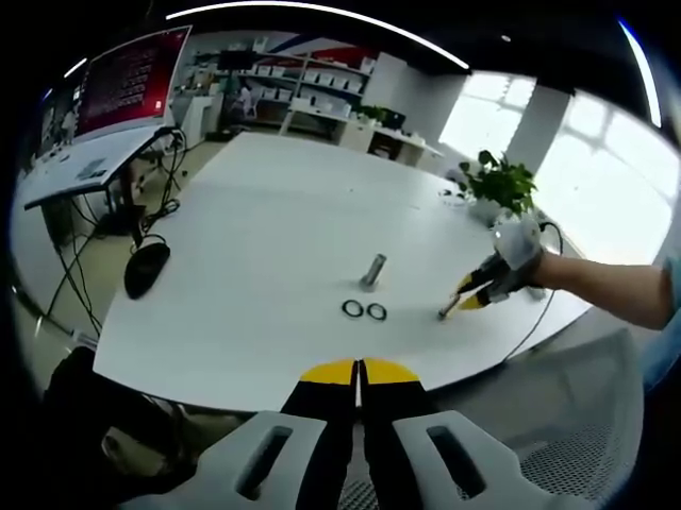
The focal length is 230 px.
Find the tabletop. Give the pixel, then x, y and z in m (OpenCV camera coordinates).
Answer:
(266, 234), at (-0.174, -0.048, 0.419)

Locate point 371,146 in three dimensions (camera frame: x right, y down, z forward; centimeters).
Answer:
(28.3, -188.1, 342.6)

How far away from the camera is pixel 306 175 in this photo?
69.0 centimetres

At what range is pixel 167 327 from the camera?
0.214 m

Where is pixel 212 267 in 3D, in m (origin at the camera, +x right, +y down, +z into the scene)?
(-0.233, 0.014, 0.316)

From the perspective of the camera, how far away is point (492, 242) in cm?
80.5

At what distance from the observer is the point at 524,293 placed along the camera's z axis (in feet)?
1.912

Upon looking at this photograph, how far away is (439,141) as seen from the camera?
3.814m

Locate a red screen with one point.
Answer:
(132, 77)

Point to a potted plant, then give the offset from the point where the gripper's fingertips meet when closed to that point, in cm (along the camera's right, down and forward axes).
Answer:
(498,184), offset (65.0, -38.6, 70.3)

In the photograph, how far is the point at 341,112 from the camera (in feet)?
9.064

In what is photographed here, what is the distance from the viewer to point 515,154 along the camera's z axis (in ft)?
7.211

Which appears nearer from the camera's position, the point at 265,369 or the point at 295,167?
the point at 265,369

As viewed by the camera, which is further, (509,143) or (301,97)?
(301,97)

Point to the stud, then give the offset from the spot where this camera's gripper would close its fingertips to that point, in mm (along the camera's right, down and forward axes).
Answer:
(372, 271), offset (33, -29, 251)

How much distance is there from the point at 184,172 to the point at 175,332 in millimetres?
2520

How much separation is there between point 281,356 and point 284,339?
0.084 feet

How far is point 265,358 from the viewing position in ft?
0.804

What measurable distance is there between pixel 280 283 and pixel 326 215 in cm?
24.6

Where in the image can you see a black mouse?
[146, 266]

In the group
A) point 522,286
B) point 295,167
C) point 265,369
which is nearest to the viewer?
point 265,369

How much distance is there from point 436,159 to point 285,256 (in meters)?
3.488
